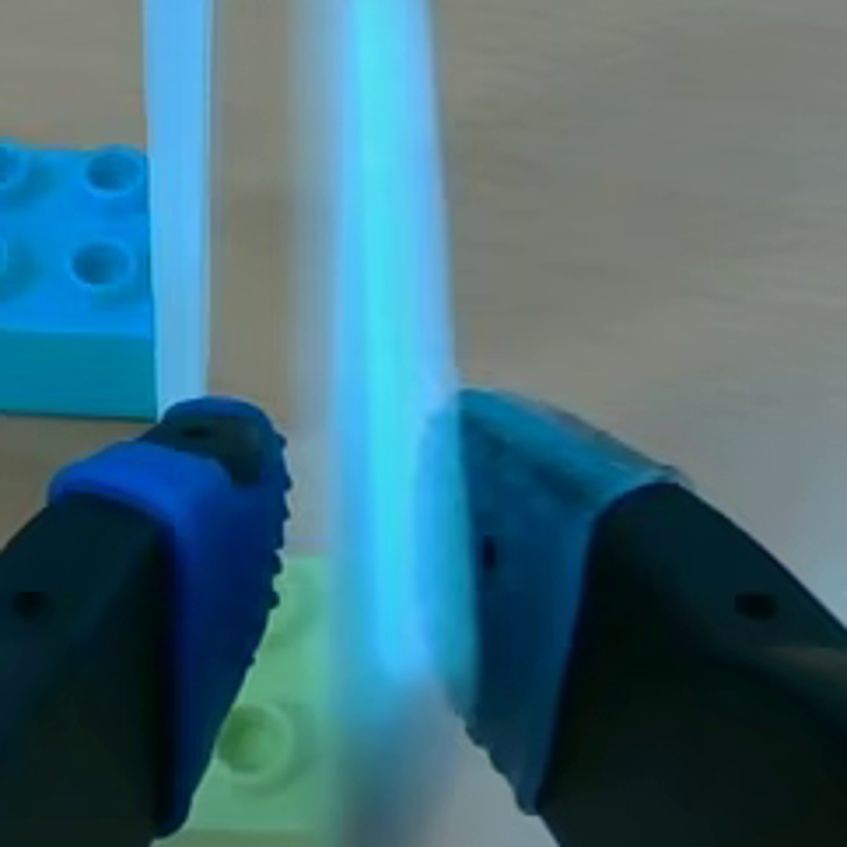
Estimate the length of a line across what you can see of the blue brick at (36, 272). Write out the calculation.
Real span ≈ 3.5 cm
Edge pixels: (30, 410), (43, 147)
Span in pixels = √((43 - 30)² + (410 - 147)²) = 263 px
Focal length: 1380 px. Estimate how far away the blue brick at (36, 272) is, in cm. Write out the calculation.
Distance = focal length · real span / span in pixels = 1380 · 3.5 / 263 = 18.4 cm
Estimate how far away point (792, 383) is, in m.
0.193
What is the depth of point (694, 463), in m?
0.185
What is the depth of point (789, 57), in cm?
22.9
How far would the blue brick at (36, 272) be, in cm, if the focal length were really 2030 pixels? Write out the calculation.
Distance = focal length · real span / span in pixels = 2030 · 3.5 / 263 = 27.0 cm
